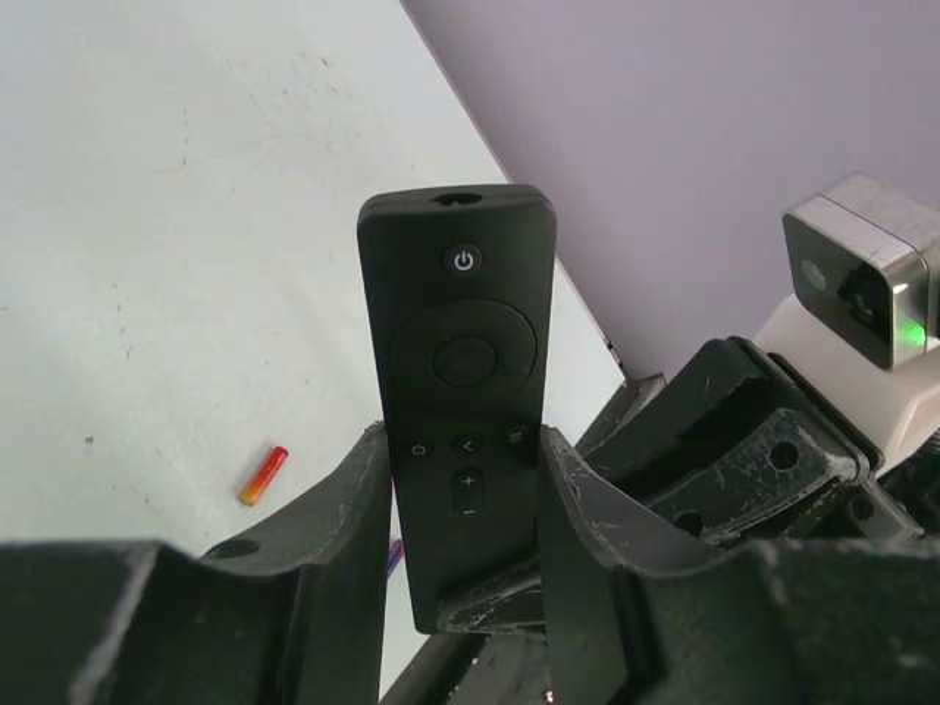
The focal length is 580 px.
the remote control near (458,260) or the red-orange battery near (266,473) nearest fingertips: the remote control
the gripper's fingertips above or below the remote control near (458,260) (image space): below
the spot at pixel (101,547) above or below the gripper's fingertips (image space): below
